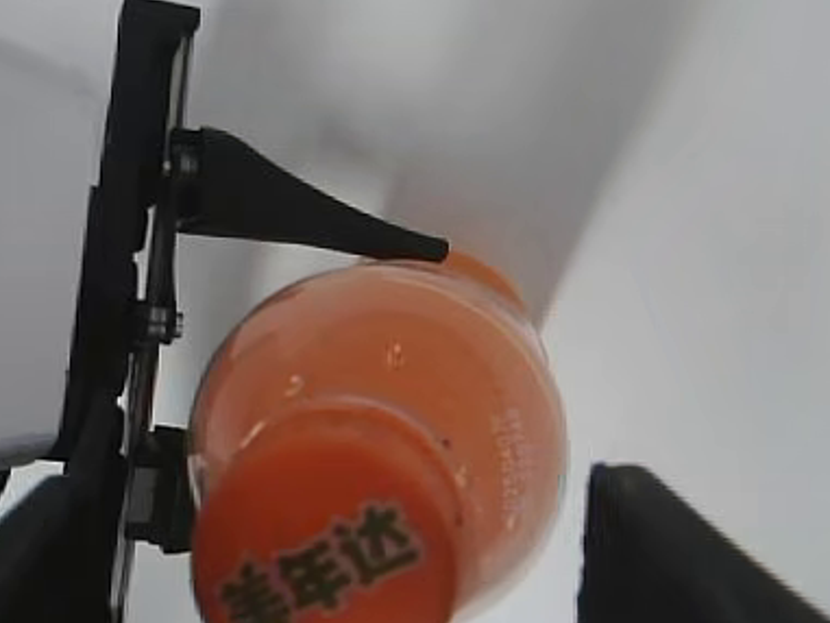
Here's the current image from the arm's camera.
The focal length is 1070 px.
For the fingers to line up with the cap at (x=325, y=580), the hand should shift 0.2 cm left.
